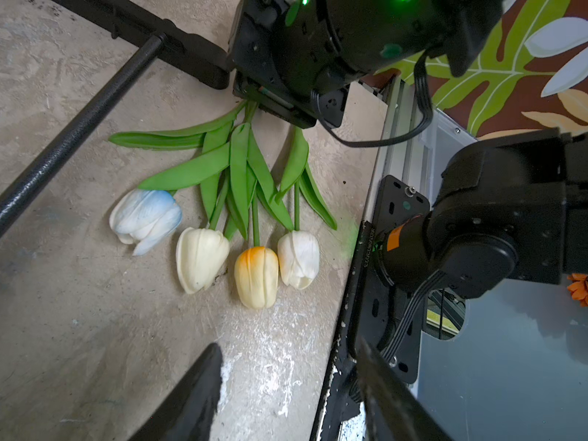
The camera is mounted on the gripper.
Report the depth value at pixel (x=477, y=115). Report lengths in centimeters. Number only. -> 41.2
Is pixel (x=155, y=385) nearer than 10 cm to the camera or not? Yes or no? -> no
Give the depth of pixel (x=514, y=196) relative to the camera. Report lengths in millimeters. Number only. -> 137
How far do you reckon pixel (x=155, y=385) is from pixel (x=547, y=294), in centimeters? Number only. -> 49.0
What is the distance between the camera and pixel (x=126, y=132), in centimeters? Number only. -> 20.7
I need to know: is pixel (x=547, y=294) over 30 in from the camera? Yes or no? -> no
